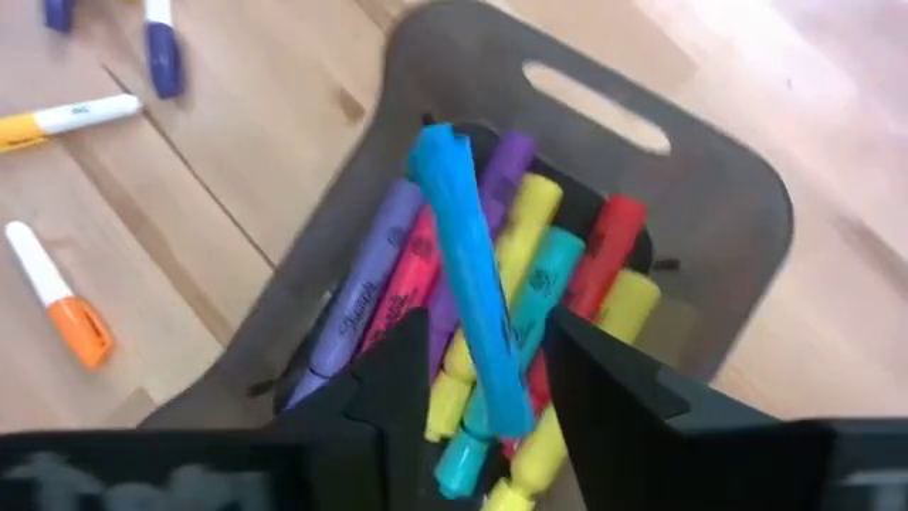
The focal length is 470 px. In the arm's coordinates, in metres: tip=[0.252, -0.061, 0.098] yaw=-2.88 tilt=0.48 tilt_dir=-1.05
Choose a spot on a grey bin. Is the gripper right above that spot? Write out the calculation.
Grey bin: at (710, 185)
Spot straight below the gripper: (503, 319)
Error right in the picture ~ 0.073 m
Error up in the picture ~ 0.047 m
Picture right, in the arm's axes = (cos(yaw), sin(yaw)) = (cos(-2.88), sin(-2.88)) = (-0.966, -0.259)
Picture up, in the arm's axes = (-sin(yaw), cos(yaw)) = (0.259, -0.966)
Move = error right * picture right + error up * picture up = 0.073 * (-0.966, -0.259) + 0.047 * (0.259, -0.966) = (-0.058, -0.064) m
Goal = tip + move = (0.252, -0.061) + (-0.058, -0.064) = (0.194, -0.125) m
Distance to move = sqrt((-0.058)**2 + (-0.064)**2) = 0.086 m
Lined up (within 0.02 m)? 0.086 >= 0.02, so no
